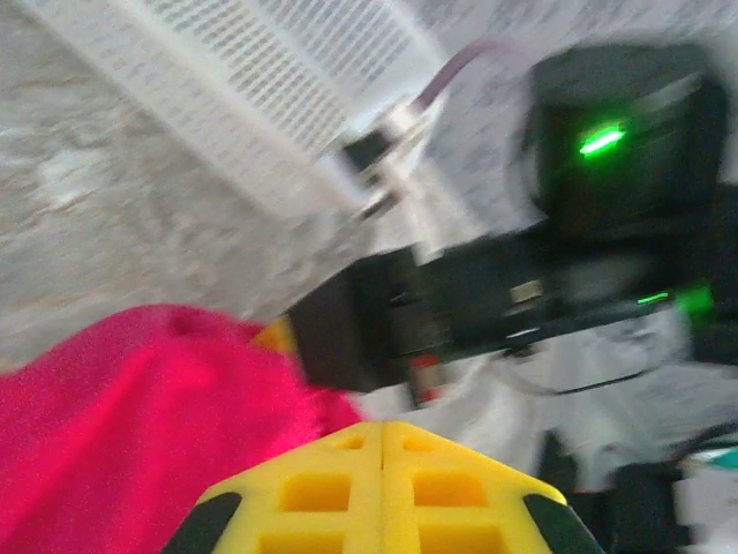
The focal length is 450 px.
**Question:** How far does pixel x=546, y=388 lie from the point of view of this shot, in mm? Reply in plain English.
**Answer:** Measured from the camera, pixel x=546, y=388 is 555 mm away.

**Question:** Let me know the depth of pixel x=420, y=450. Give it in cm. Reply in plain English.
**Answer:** The distance from the camera to pixel x=420, y=450 is 7.7 cm.

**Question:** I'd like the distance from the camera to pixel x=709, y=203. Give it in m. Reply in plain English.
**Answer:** Relative to the camera, pixel x=709, y=203 sits at a depth of 0.163 m.

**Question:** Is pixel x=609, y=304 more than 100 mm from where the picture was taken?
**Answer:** yes

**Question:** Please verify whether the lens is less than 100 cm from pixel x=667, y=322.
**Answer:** yes

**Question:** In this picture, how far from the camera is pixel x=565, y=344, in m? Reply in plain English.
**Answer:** Pixel x=565, y=344 appears at a camera distance of 0.625 m.

